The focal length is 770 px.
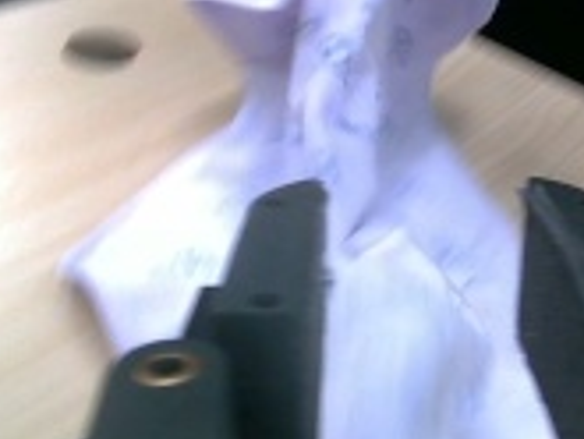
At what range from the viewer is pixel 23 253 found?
0.398 m

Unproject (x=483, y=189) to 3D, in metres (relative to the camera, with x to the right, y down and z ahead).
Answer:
(0.123, -0.019, 0.484)

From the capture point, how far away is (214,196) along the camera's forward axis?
1.464ft

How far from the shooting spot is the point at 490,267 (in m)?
0.412

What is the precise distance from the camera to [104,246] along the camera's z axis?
406mm

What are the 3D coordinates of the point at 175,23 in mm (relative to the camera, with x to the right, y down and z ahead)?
(-92, -157, 618)

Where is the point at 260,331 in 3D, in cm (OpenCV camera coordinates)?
(-0.3, 1.1, 7.5)

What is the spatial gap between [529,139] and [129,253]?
302mm

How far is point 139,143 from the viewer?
48.5cm

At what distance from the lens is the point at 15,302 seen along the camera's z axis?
1.223 feet

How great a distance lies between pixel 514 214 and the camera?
0.475 m

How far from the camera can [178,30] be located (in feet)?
1.998

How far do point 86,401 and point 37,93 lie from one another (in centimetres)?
25.1

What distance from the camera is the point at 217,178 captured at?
18.00 inches
